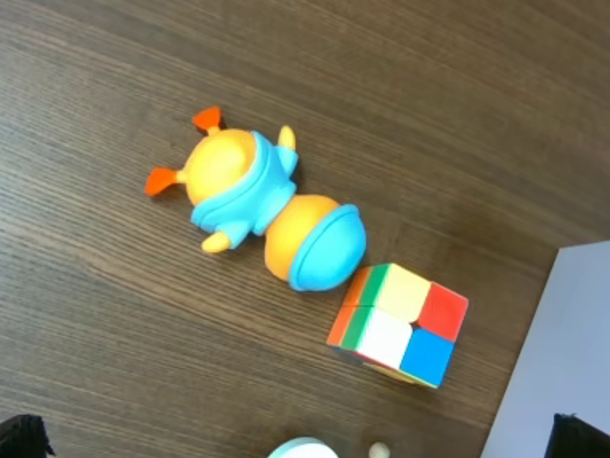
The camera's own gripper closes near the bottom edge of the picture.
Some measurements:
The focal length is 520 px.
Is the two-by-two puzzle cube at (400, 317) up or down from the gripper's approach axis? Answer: In the end effector's frame, pointing straight at the two-by-two puzzle cube at (400, 317) requires the gripper to move down.
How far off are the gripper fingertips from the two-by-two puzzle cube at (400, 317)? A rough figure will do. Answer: Around 177 mm to the two-by-two puzzle cube at (400, 317).
